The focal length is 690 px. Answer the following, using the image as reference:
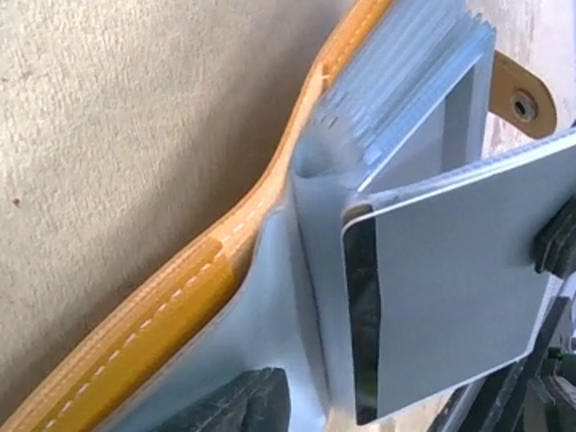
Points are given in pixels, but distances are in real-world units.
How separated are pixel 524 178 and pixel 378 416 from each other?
0.07 meters

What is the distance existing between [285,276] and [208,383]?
25 millimetres

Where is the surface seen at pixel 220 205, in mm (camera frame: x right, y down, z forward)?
(-14, -2, 157)

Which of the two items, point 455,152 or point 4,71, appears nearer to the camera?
point 4,71

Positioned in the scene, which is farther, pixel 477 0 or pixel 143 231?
pixel 477 0

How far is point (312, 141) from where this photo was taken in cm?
13.0

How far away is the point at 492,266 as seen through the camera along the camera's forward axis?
0.474ft

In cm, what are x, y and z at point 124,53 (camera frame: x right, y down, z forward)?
(-2.8, -2.9, 13.5)

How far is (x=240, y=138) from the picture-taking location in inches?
6.45

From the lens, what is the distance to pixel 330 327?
0.15 metres

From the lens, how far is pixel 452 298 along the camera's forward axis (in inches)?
5.78

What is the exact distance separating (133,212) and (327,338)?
1.90 inches

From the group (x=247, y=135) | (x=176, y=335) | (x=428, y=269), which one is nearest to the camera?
(x=176, y=335)

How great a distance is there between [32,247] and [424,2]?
0.09 m

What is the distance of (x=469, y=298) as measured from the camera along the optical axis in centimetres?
14.9

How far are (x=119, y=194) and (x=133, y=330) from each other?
35 millimetres

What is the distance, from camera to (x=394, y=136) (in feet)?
0.42

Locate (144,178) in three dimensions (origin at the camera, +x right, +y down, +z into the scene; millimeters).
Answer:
(-26, -7, 139)

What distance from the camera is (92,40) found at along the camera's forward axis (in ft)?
0.42

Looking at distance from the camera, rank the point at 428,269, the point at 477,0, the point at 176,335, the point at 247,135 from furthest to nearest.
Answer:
the point at 477,0, the point at 247,135, the point at 428,269, the point at 176,335

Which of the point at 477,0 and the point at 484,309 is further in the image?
the point at 477,0

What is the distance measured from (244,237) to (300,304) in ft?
0.09

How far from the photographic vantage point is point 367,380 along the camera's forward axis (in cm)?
15.6
